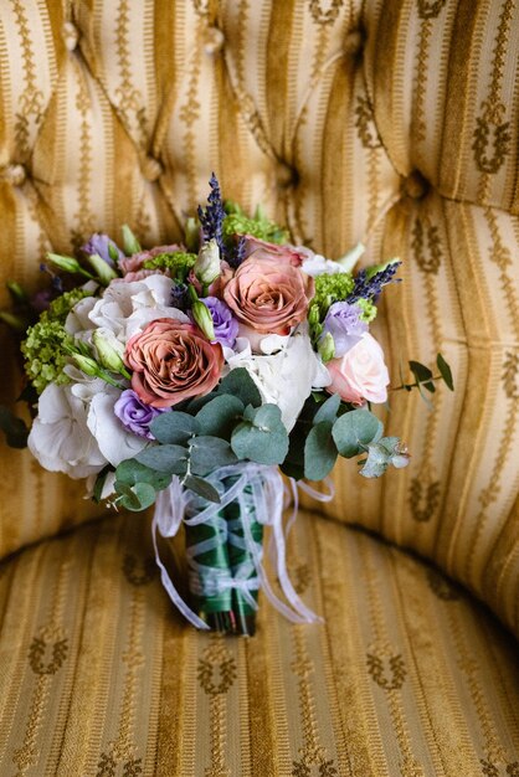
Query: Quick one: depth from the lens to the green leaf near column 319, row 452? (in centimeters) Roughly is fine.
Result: 82 cm or so.
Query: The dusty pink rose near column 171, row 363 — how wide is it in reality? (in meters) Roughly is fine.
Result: I'd say 0.07 m.
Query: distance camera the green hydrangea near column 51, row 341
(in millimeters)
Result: Roughly 839 mm from the viewpoint.
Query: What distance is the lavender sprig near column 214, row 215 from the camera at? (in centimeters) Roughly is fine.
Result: Roughly 82 cm from the viewpoint.
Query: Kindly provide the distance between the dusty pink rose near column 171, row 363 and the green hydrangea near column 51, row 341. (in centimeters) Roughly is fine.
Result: Somewhere around 11 cm.
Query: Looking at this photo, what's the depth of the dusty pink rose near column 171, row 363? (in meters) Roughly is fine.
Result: It's 0.79 m away.
